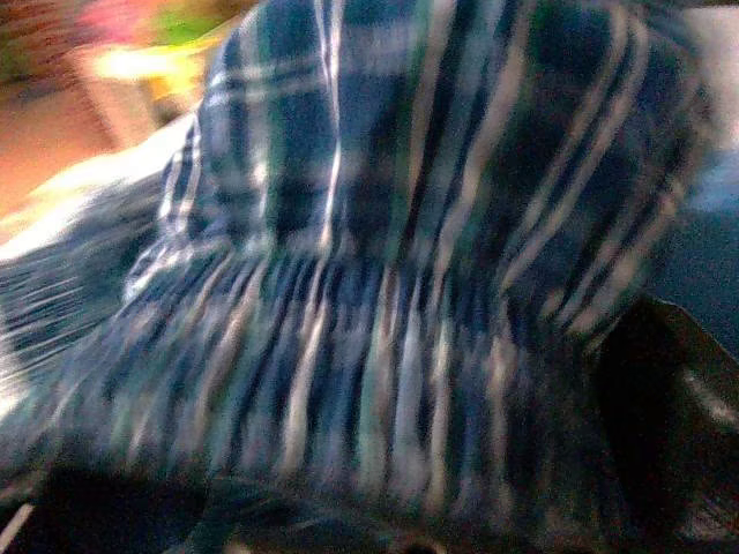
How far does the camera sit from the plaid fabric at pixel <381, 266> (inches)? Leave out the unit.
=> 2.7
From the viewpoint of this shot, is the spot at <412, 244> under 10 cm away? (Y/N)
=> Y
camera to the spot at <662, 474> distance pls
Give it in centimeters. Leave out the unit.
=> 6.1
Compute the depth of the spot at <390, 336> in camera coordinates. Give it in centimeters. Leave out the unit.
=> 6.2
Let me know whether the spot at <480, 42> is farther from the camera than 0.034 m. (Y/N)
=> Y
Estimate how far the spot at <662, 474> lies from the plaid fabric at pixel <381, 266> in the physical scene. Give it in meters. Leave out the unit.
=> 0.047
